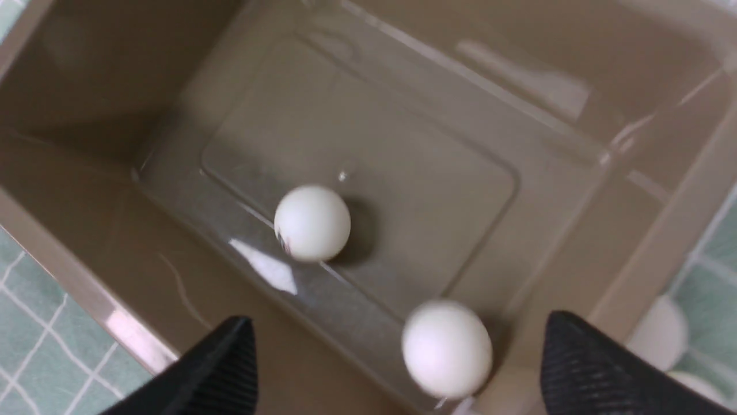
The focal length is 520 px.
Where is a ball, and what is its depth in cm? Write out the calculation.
Position in the image: (311, 217)
Endpoints: (274, 223), (350, 223)
Span in pixels = 350 - 274 = 76 px
Actual span: about 4.0 cm
Distance = focal length * actual span / span in pixels = 520 * 4.0 / 76 = 27.4 cm
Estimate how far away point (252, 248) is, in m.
0.311
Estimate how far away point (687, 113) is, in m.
0.214
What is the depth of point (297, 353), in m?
0.264
